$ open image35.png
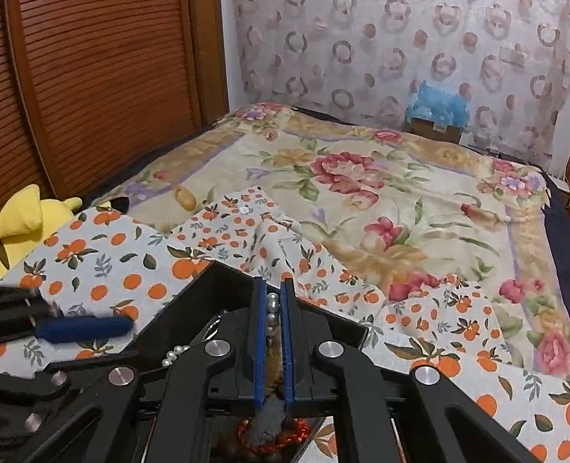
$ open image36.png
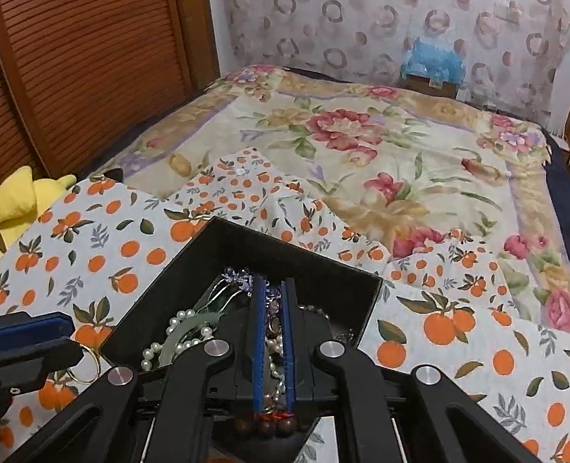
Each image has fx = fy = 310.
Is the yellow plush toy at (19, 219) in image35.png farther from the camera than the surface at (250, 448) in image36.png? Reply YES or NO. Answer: YES.
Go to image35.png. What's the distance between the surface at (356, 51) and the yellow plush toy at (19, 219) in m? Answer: 1.895
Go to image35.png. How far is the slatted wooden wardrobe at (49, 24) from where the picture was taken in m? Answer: 0.514
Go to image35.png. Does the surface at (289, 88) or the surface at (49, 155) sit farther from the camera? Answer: surface at (289, 88)
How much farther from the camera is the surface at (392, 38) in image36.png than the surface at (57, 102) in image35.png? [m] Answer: 0.855
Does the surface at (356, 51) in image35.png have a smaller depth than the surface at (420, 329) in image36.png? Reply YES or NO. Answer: NO.
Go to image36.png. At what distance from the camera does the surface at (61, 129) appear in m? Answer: 0.710
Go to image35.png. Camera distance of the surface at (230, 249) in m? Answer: 0.694
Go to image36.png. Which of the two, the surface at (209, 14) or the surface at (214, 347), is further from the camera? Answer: surface at (209, 14)
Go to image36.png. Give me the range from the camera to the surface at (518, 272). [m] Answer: 0.529
